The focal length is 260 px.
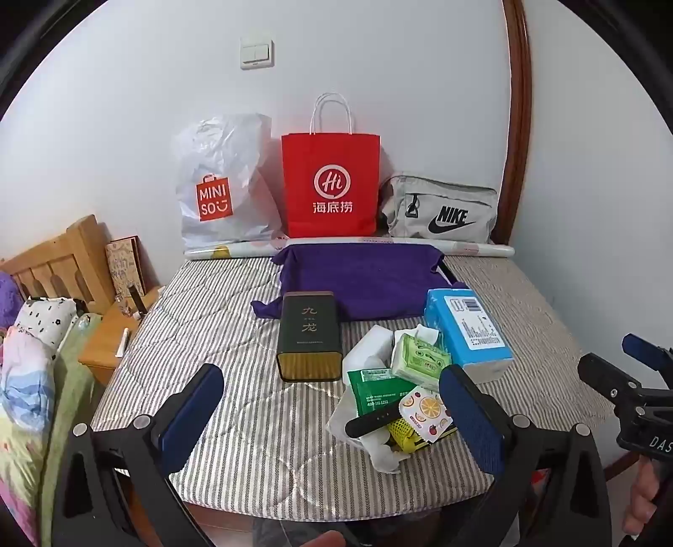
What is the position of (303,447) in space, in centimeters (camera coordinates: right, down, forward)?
(-3.3, 17.7, 25.7)

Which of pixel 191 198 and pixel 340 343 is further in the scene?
pixel 191 198

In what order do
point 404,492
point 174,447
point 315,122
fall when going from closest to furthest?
point 174,447 < point 404,492 < point 315,122

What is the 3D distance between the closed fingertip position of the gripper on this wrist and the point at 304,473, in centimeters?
19.2

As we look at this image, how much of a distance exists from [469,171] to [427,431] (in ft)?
2.53

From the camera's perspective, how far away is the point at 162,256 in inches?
29.61

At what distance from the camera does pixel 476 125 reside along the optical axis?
584 mm

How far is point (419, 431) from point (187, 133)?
0.72 m

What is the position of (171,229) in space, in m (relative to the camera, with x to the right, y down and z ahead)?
(-0.519, -0.204, 0.702)

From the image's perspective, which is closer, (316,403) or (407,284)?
(316,403)

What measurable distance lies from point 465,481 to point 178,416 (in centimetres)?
30.4

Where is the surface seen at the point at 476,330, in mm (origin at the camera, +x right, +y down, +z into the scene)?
(205, 54, 324)

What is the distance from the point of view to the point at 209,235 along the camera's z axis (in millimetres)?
560

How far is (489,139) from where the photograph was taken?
0.61 m

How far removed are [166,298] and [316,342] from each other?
375 millimetres

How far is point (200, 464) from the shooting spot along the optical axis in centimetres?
22.3

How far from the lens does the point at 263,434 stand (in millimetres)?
266

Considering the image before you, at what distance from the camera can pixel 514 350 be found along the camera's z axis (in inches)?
14.27

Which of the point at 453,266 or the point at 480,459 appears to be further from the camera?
the point at 453,266

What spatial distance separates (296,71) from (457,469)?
2.805ft

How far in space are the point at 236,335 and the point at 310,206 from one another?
365mm

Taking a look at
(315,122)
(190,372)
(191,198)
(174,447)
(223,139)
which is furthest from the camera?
(315,122)

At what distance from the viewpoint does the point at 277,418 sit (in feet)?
0.94

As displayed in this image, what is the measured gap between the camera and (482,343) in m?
0.30

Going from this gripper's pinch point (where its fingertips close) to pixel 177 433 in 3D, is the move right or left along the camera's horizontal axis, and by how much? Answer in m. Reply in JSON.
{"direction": "left", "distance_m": 0.050}

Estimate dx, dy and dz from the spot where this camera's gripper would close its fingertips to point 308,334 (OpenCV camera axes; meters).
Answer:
(-0.029, 0.017, 0.186)

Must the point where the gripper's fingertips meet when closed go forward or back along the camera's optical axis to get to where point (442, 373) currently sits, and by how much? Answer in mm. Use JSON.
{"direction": "back", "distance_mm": 25}
